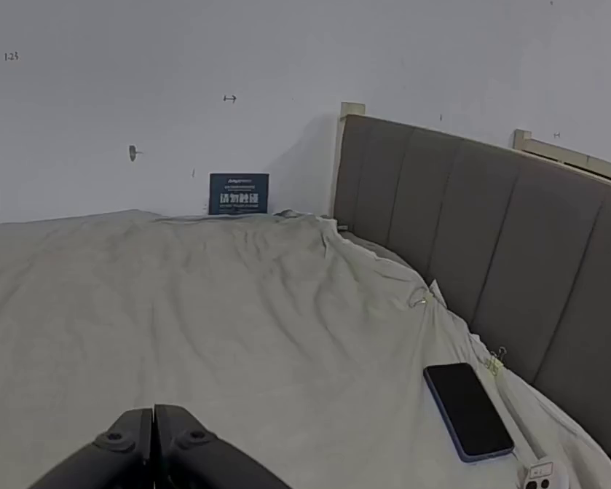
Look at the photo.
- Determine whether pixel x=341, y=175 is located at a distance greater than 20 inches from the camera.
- yes
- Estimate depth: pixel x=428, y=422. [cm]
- 48.7 centimeters
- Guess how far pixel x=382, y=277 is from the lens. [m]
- 0.816 meters
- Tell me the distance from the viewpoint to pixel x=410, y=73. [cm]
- 128.1 centimeters
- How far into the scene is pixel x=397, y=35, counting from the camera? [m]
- 1.220 meters
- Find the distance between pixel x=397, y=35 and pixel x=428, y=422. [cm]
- 114.0 centimeters
